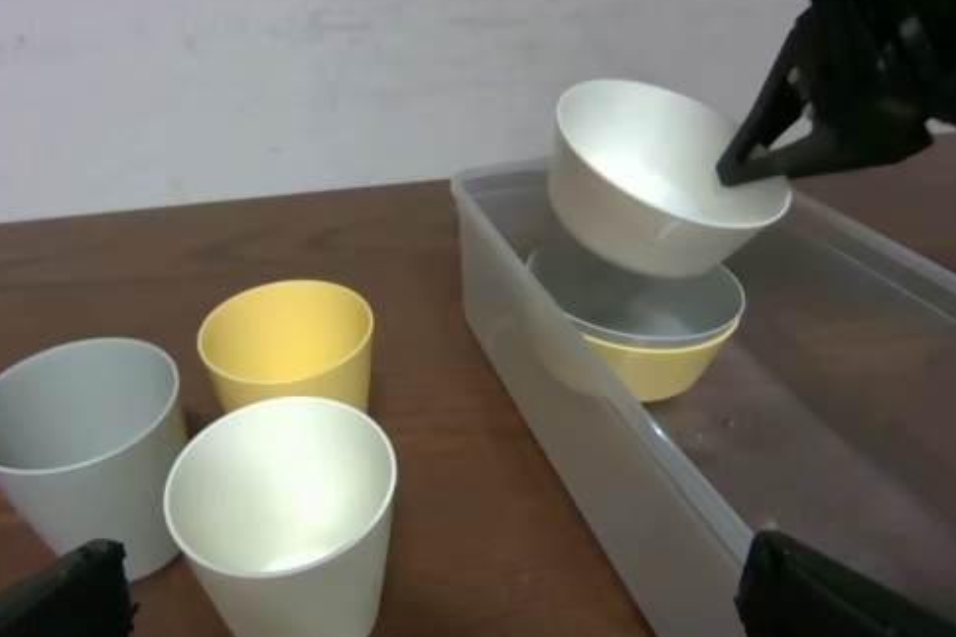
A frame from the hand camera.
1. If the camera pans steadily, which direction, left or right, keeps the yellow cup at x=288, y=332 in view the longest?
Left
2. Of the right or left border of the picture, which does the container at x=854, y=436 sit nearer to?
Right
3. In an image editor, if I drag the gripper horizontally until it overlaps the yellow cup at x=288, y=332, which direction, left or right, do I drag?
Left
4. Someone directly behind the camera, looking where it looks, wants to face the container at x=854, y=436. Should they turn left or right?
Right
